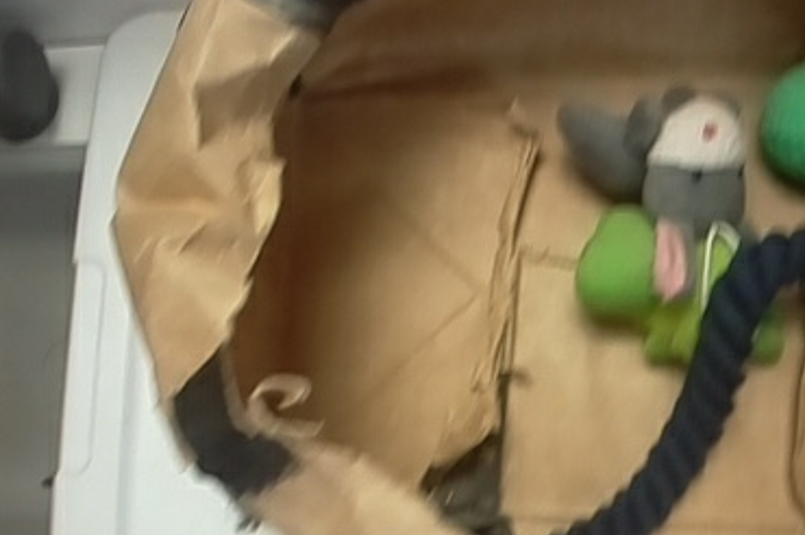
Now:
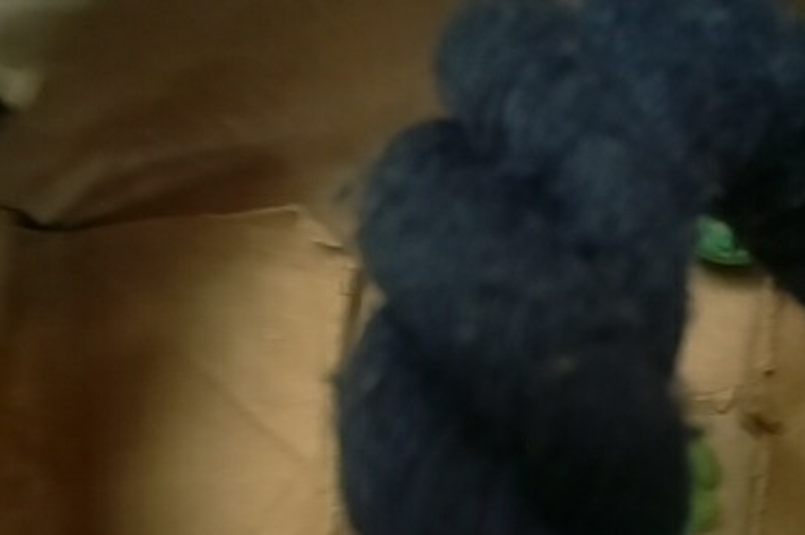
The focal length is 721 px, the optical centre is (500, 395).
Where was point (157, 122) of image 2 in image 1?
[407, 23]
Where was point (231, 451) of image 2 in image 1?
[422, 275]
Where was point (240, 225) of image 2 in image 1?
[446, 111]
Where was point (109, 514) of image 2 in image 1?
[317, 314]
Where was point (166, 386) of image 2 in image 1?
[375, 222]
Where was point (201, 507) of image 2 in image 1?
[393, 315]
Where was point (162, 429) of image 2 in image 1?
[368, 254]
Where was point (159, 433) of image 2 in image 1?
[366, 257]
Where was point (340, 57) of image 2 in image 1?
out of view
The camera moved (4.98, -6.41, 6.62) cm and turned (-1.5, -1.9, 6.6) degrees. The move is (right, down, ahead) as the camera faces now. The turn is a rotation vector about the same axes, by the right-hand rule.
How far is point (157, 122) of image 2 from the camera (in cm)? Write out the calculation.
Match in image 1: (407, 23)
Lens distortion: too large to triangulate
Estimated depth: about 18.5 cm
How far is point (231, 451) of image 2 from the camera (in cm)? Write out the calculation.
Match in image 1: (422, 275)
Lens distortion: small
With the camera's turn undone = (422, 275) rotated by (1.5, 1.9, -6.6) degrees = (431, 264)
Shift in x = 431 - 231 = 200 px
Pixels from centre = 431 - 500 = -69 px
Depth = (focal length * move right - pixels from centre * move ahead) / shift = (721 * 4.98 - (-69) * 6.62) / 200 = (3590.58 - (-456.78)) / 200 = 4047.36 / 200 = 20.2 cm
